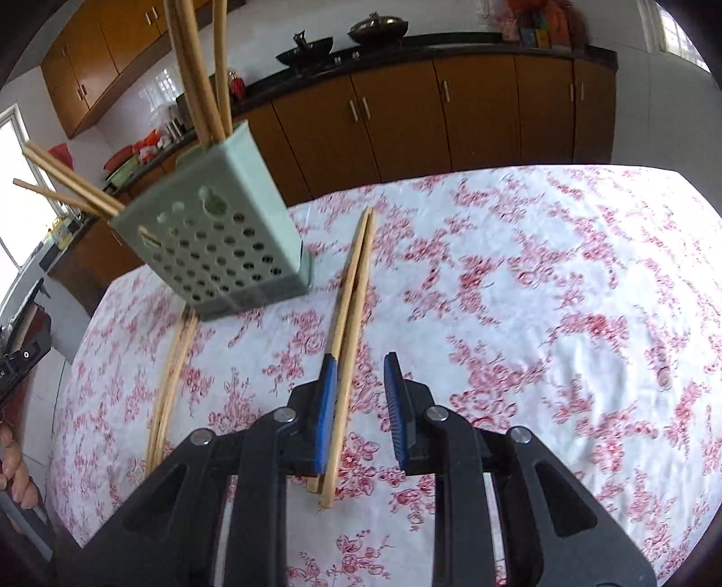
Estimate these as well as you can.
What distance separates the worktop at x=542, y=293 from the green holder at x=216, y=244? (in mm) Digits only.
239
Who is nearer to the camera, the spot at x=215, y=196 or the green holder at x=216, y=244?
spot at x=215, y=196
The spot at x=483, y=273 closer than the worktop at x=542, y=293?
No.
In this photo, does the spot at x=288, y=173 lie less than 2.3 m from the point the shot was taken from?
Yes.
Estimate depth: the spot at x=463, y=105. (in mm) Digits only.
989
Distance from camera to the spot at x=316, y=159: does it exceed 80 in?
No.
